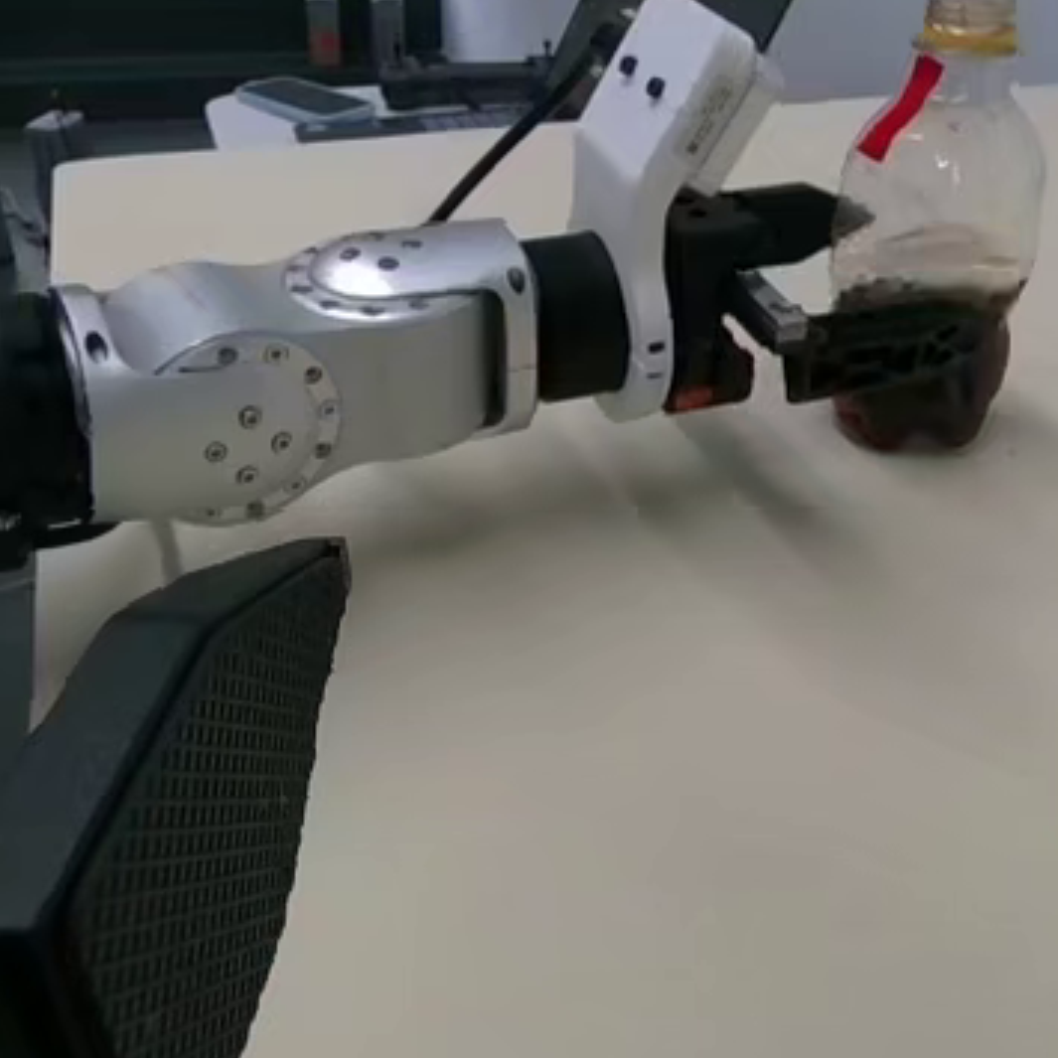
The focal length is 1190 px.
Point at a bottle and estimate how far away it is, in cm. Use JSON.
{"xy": [940, 216], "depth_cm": 36.4}
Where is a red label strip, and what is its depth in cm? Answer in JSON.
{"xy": [925, 75], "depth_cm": 35.5}
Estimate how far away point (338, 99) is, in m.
1.046
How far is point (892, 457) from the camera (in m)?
0.420
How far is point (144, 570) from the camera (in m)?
0.354
